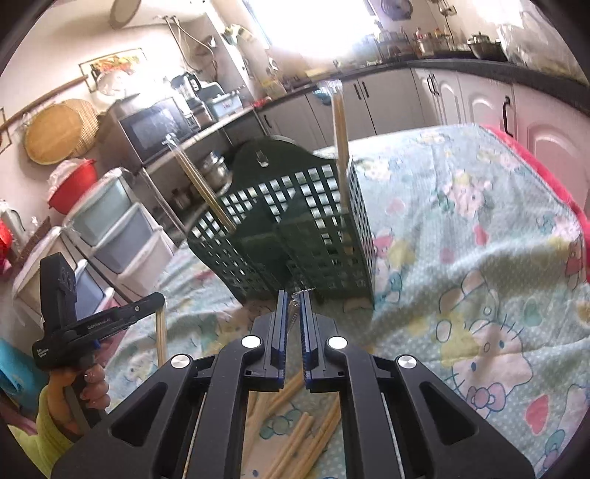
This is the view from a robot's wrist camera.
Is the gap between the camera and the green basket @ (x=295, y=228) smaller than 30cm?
Yes
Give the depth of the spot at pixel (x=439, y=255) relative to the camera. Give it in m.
0.200m
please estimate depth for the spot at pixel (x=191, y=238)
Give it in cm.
23.1cm
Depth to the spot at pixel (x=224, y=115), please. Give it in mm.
1374mm
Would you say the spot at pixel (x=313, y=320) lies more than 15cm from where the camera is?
No
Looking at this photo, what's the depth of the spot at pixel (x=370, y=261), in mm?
211mm
